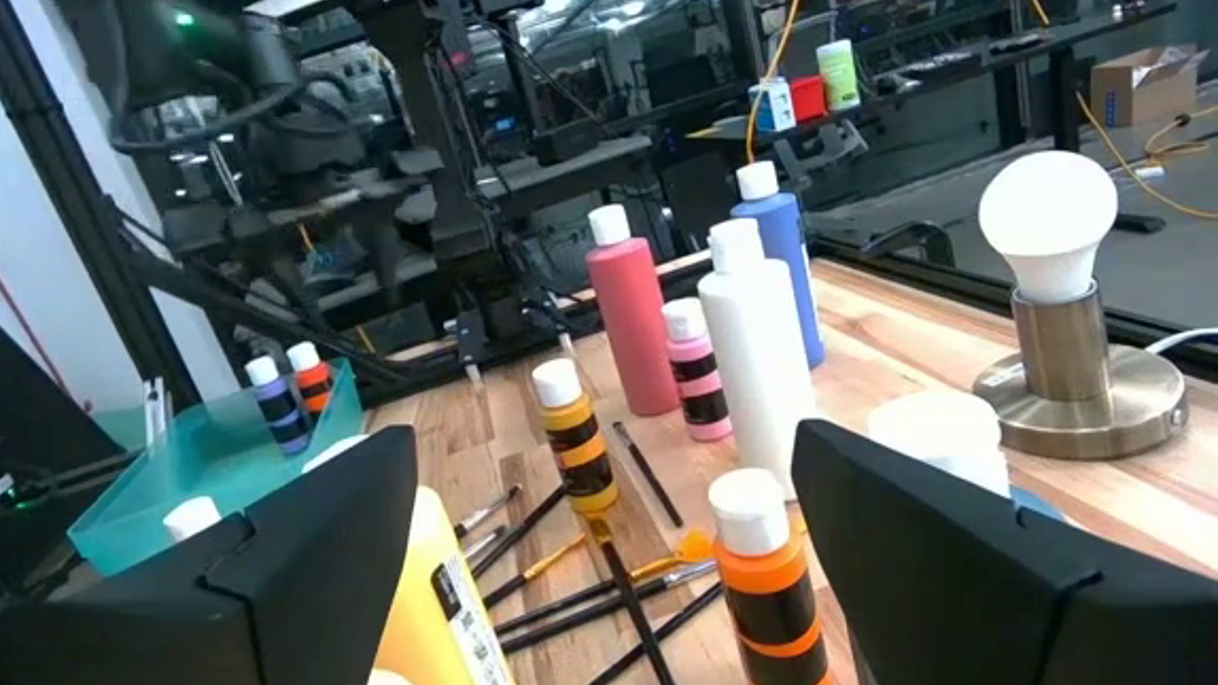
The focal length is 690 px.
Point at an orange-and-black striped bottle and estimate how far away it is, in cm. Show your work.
Pixel: (758, 548)
Endpoints: (725, 600), (808, 582)
Size in the image = sqrt((808 - 725)^2 + (600 - 582)^2) = 85 px
Physical size: about 3.1 cm
Distance = focal length * physical size / size in the image = 690 * 3.1 / 85 = 25.2 cm
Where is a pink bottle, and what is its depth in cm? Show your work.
Pixel: (620, 268)
Endpoints: (604, 206), (660, 413)
Size in the image = sqrt((660 - 604)^2 + (413 - 206)^2) = 214 px
Physical size: about 16.9 cm
Distance = focal length * physical size / size in the image = 690 * 16.9 / 214 = 54.5 cm
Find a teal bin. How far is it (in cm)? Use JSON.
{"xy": [215, 457], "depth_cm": 73.7}
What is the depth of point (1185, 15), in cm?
318.7
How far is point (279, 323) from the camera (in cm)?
73.3
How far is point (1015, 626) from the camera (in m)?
0.063
